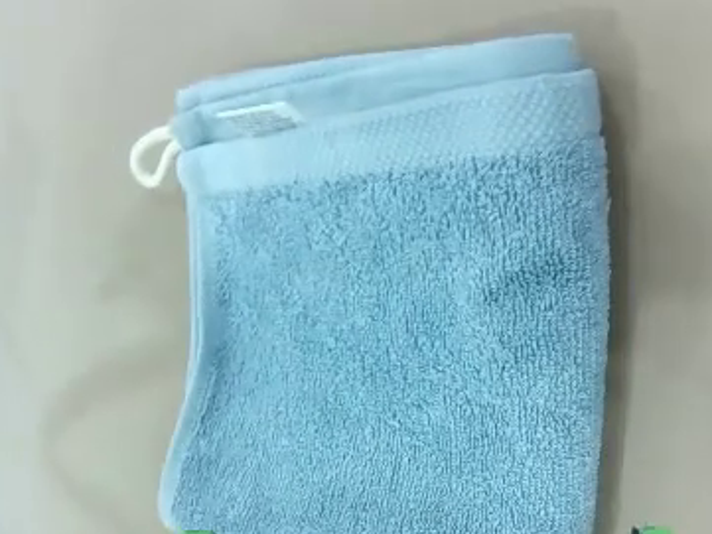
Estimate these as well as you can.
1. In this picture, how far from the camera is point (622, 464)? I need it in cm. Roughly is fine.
20 cm
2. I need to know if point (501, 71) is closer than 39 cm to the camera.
yes
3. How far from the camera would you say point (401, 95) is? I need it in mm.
216 mm
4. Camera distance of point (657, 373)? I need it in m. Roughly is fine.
0.19 m
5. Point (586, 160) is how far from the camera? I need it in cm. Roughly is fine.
18 cm
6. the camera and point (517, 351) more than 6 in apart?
yes
